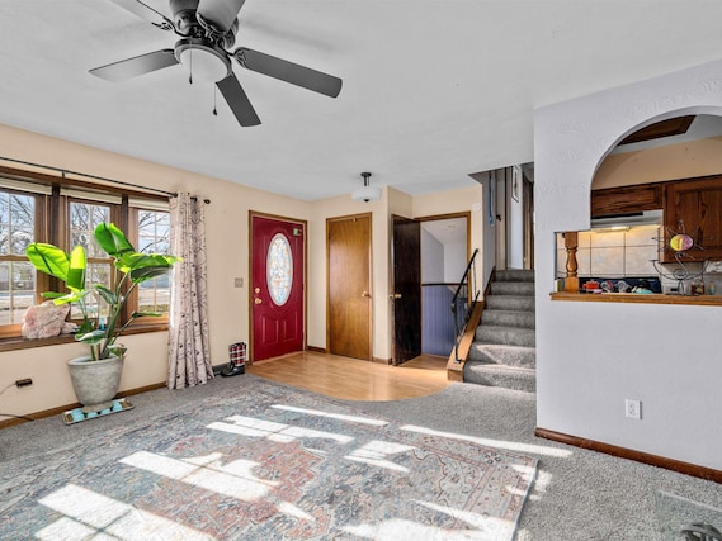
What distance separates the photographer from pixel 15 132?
3.07 m

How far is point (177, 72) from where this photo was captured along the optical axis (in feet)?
7.22

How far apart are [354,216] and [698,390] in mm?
4182

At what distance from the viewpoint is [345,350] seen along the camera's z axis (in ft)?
17.2

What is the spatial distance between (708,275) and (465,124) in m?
2.90

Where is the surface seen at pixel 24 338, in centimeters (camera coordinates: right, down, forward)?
(-295, 60, 315)

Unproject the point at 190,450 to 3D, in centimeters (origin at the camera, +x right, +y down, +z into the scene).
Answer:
(-119, 127, 245)

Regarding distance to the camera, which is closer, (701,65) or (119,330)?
(701,65)

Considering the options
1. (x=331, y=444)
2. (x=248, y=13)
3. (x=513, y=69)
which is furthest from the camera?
(x=331, y=444)

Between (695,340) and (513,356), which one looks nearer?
(695,340)

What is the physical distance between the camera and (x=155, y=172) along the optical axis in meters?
3.93

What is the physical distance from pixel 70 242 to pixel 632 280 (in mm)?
6424

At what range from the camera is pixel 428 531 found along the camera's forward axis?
63.5 inches

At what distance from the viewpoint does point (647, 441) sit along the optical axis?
2087mm

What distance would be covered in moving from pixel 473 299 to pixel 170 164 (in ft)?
13.9

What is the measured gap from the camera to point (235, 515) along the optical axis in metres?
1.79

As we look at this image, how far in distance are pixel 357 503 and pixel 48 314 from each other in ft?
10.6

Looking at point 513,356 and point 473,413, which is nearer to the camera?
point 473,413

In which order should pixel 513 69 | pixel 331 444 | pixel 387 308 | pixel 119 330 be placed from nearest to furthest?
pixel 513 69 → pixel 331 444 → pixel 119 330 → pixel 387 308

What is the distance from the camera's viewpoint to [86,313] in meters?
3.50

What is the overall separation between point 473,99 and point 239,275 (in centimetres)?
364

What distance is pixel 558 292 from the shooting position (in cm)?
243

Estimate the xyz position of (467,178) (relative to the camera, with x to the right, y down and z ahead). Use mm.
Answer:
(1410, -1213, 4348)
